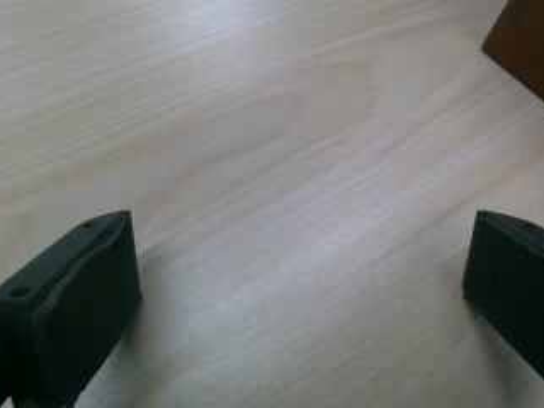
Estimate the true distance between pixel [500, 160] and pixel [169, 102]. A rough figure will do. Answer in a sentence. Going straight from pixel [500, 160] to pixel [169, 102] covers 0.11 m.
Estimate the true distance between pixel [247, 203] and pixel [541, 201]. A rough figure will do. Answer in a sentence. Going straight from pixel [247, 203] to pixel [541, 201] covers 0.09 m.
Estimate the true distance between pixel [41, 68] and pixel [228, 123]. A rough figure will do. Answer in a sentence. Going straight from pixel [41, 68] to pixel [228, 123] covers 0.08 m.
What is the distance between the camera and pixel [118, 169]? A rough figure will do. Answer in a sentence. From the lens, pixel [118, 169] is about 0.12 m away.
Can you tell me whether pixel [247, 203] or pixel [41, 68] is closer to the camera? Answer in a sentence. Between pixel [247, 203] and pixel [41, 68], the lens is nearest to pixel [247, 203].
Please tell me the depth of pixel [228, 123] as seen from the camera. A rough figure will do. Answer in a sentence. The picture puts pixel [228, 123] at a depth of 0.13 m.
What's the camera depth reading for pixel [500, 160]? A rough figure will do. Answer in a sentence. Seen from the camera, pixel [500, 160] lies at a depth of 0.12 m.
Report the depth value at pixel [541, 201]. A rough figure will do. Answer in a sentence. From the lens, pixel [541, 201] is about 0.11 m away.
